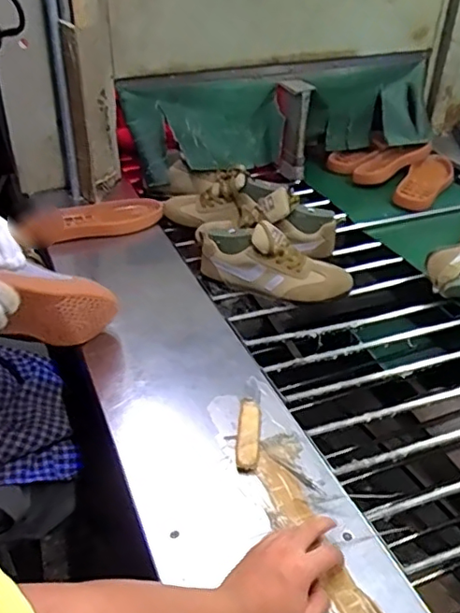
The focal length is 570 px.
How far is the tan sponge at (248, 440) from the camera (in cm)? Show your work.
Opposite edges: (250, 398), (244, 472)
Physical size ≈ 9.6 cm
Size in the image = √((250 - 244)² + (472 - 398)²) = 74 px
Distance = focal length · physical size / size in the image = 570 · 9.6 / 74 = 73.9 cm
